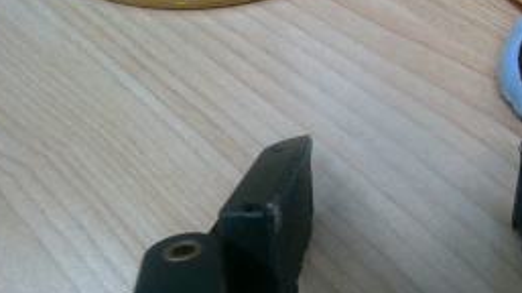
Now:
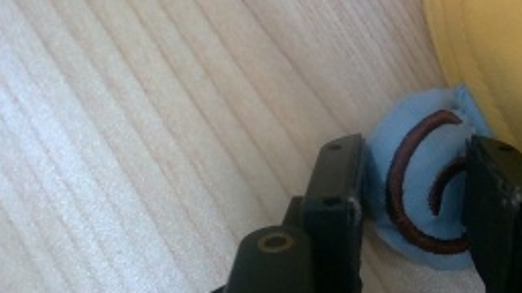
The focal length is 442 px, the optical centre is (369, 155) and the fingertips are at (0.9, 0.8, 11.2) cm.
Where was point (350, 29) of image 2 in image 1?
[453, 12]
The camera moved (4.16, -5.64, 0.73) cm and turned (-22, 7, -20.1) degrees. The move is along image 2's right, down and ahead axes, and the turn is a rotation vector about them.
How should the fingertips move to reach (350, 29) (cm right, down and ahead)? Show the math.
Same point in image 1: (453, 12)
Lens distortion: small
Corrected for the turn = (453, 12) rotated by (22, -7, 20.1) degrees = (496, -164)
Shift in y = -164 - 29 = -193 px
Pixels from centre = -164 - 155 = -319 px
Depth = (focal length * move down - pixels from centre * move ahead) / shift = (442 * (-5.64) - (-319) * 0.73) / (-193) = (-2492.88 - (-232.87)) / (-193) = -2260.01 / (-193) = 11.7 cm
Right of the camera = (x - centre x) * depth / focal length = (350 - 369) * 11.7 / 442 = -0.5 cm
Down from the camera = (y - centre y) * depth / focal length = (29 - 155) * 11.7 / 442 = -3.3 cm
From the fingertips = (right, down, depth) - fingertips = (-0.5, -3.3, 11.7) - (0.9, 0.8, 11.2) = (-1.4, -4.1, 0.5) cm
Would closing now pinch that exact spot? no
